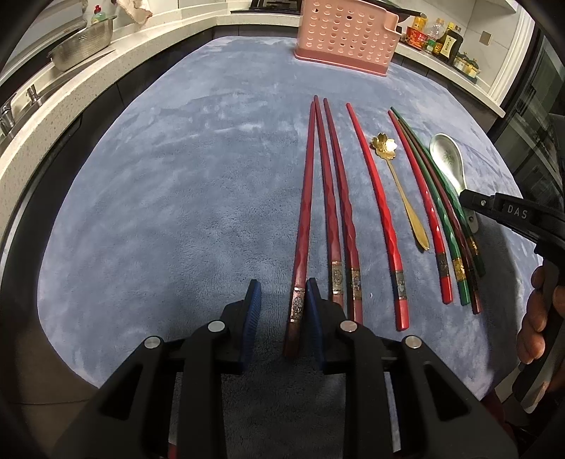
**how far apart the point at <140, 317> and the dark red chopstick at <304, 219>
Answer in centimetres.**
12.5

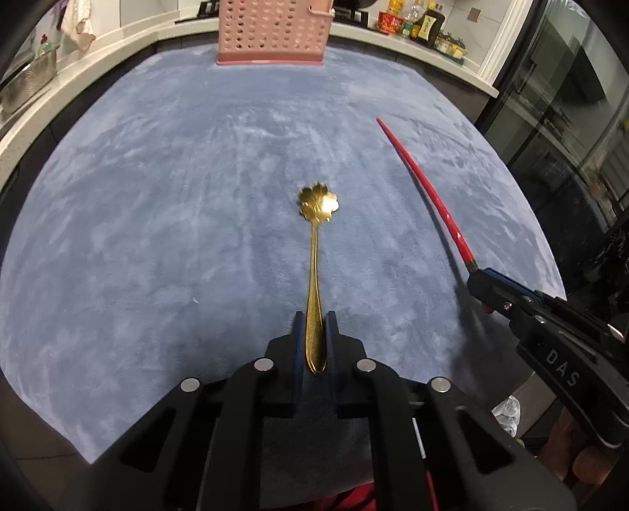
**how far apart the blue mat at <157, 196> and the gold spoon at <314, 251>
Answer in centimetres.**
12.5

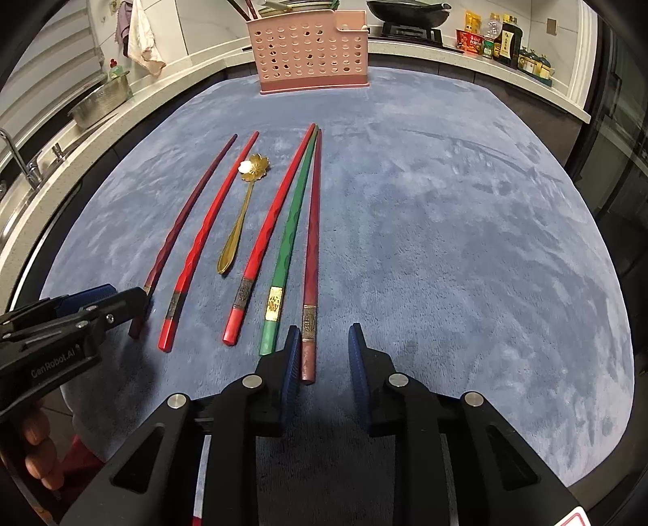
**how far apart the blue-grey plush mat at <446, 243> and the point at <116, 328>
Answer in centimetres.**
24.5

